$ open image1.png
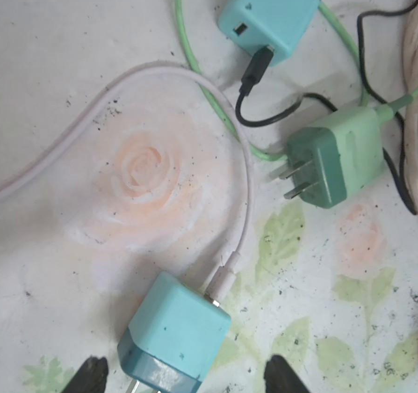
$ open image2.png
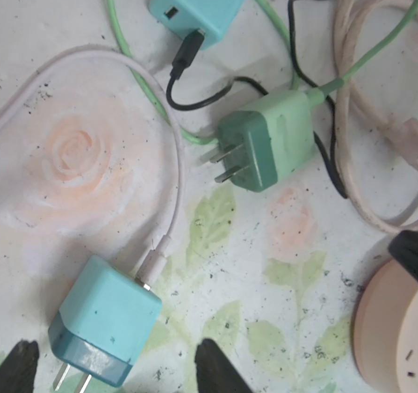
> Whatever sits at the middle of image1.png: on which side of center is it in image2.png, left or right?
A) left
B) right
A
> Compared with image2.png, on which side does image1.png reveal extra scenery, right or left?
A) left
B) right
A
